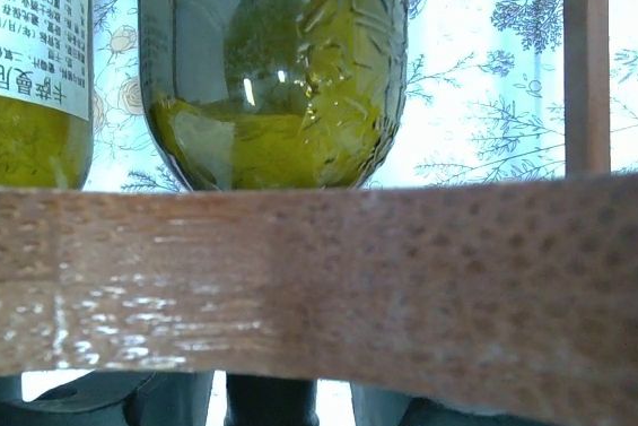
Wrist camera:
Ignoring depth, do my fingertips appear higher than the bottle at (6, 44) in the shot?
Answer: no
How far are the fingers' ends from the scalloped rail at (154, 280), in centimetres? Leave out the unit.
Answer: 9.5
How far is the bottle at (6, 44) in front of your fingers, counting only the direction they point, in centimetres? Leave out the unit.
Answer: 3.1
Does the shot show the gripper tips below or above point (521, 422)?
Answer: above
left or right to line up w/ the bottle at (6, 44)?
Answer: left
